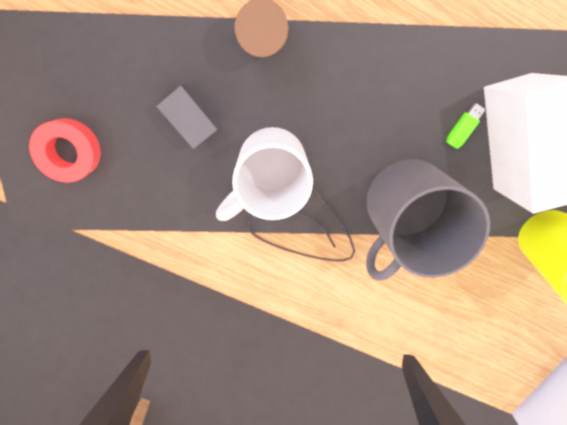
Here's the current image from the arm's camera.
Q1. Depth-wise, how much farther is the spot at pixel (10, 318) than the cylinder at (261, 27)?
A1. Approximately 114.0cm.

Q2. Depth-wise, how much farther is the spot at pixel (51, 297) than the block at (189, 115)?
A2. Approximately 106.6cm.

Q3. Depth-wise, how much farther is the spot at pixel (395, 386) than the plug at (465, 126)?
A3. Approximately 123.6cm.

Q4. Depth-wise, how much farther is the spot at pixel (297, 409) than the mug at (269, 177)?
A4. Approximately 124.8cm.

Q5. Depth-wise, how much farther is the spot at pixel (385, 399) than the spot at pixel (550, 270)?
A5. Approximately 127.1cm.

Q6. How far into the scene is the spot at pixel (275, 312), counting from the camera?
A6. Approximately 51.0cm.

Q7. What's the 3D distance the mug at (269, 177) to the cylinder at (261, 27)?
A7. Approximately 15.3cm.

Q8. how far apart the plug at (465, 126) and the block at (189, 115)
A8. Approximately 28.0cm.

